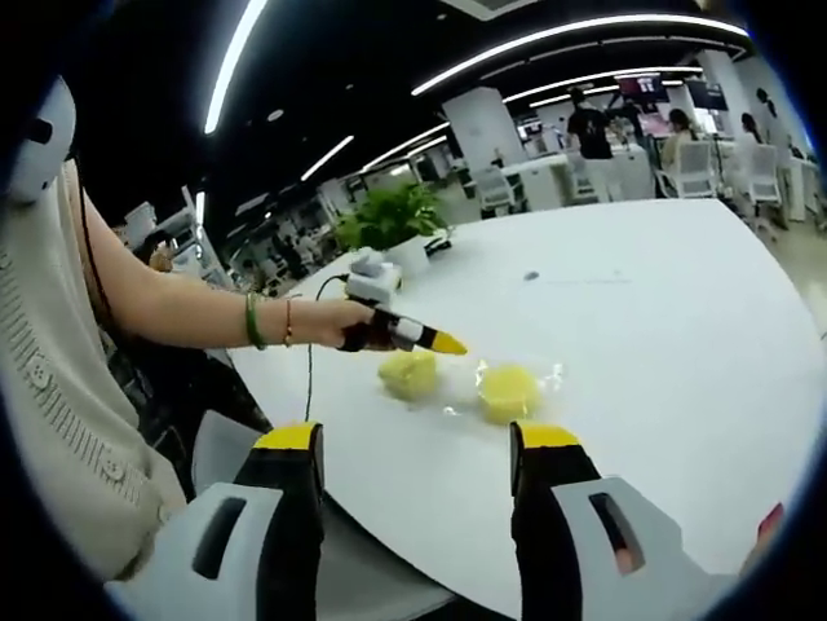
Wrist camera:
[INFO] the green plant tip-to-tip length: 0.368 metres
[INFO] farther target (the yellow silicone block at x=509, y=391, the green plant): the green plant
